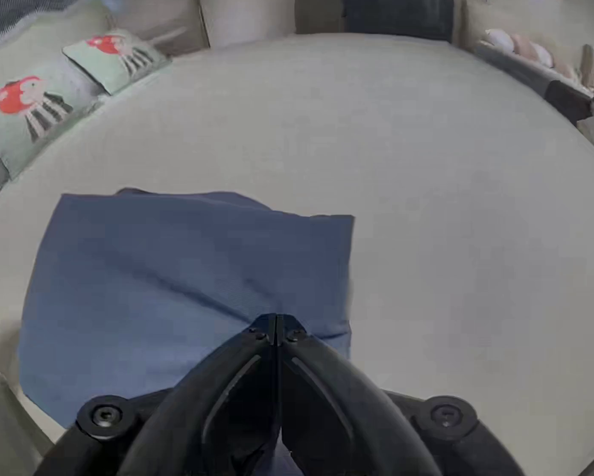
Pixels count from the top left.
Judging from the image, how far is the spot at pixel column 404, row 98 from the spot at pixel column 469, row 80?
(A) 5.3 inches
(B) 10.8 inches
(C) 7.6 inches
(B)

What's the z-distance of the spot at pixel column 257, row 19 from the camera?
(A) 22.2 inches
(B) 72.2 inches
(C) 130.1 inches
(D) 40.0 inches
(B)

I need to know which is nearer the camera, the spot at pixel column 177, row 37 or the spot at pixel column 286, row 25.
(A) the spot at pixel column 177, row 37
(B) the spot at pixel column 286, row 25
(A)

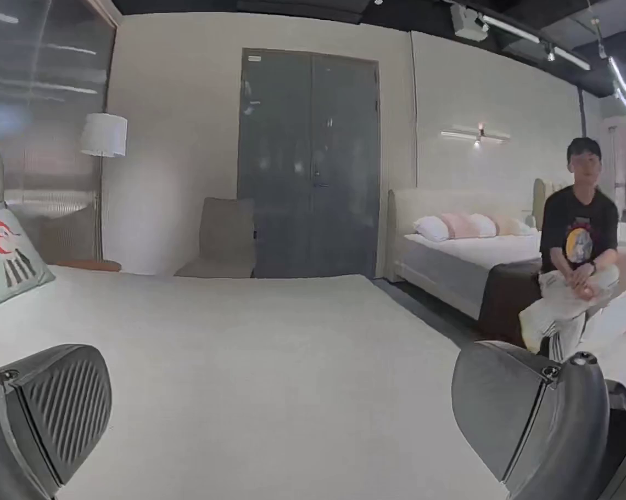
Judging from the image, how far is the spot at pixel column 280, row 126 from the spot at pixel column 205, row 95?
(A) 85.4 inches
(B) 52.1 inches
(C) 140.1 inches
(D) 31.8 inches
(D)

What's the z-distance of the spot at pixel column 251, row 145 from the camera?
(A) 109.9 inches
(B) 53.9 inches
(A)

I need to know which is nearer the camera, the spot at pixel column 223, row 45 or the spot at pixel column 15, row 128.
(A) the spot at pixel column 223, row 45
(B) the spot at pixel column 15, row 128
(B)

